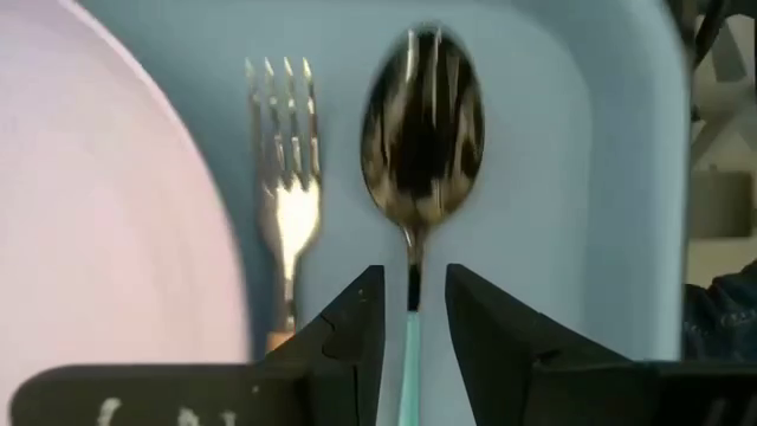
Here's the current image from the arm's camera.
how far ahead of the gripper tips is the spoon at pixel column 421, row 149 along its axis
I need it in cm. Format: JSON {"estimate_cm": 2.7}
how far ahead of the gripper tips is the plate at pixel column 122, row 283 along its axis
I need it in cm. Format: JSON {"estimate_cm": 2.2}
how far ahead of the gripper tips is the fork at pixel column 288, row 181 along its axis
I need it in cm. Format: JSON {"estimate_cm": 4.0}
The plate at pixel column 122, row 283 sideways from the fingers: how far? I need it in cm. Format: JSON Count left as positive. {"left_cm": 10.3}
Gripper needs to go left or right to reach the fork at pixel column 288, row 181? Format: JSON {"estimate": "left"}
